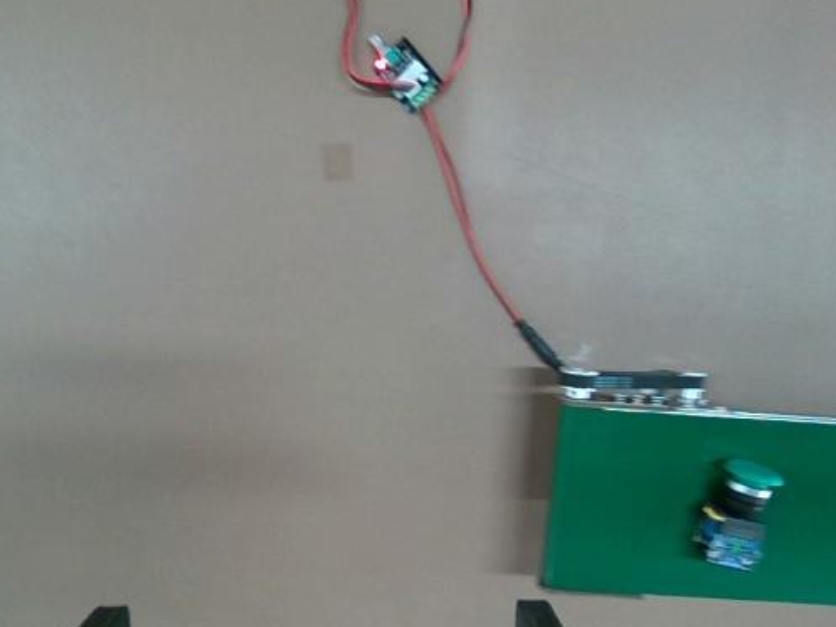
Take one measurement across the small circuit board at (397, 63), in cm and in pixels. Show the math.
Actual size ≈ 6.8 cm
Endpoints: (373, 35), (428, 100)
Size in pixels = √((428 − 373)² + (100 − 35)²) = 85 px
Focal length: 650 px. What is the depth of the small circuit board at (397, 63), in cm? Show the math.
Depth = focal length × actual size / size in pixels = 650 × 6.8 / 85 = 52.0 cm
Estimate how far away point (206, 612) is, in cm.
59.8
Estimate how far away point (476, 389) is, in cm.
56.0
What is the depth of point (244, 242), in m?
0.54
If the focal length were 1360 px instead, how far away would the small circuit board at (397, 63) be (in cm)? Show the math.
Depth = focal length × actual size / size in pixels = 1360 × 6.8 / 85 = 108.8 cm
